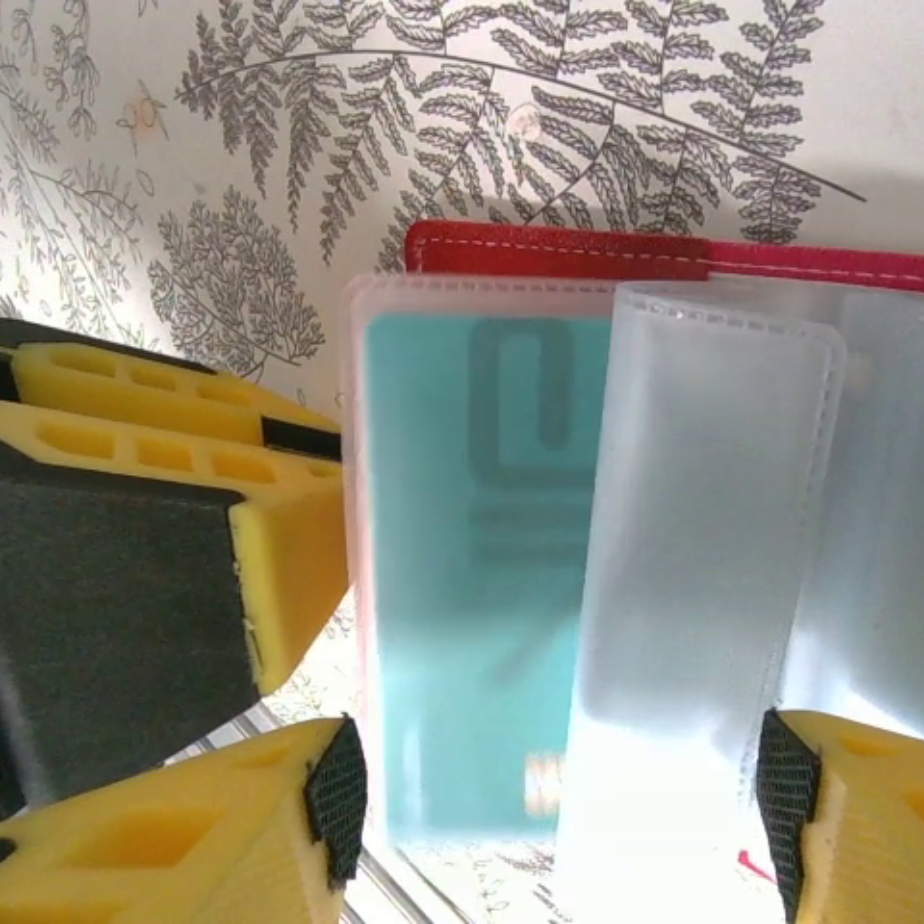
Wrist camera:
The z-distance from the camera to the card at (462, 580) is 4.3 inches.
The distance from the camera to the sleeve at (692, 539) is 3.7 inches.
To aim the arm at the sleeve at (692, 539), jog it 0.6 inches right and 0.9 inches up.
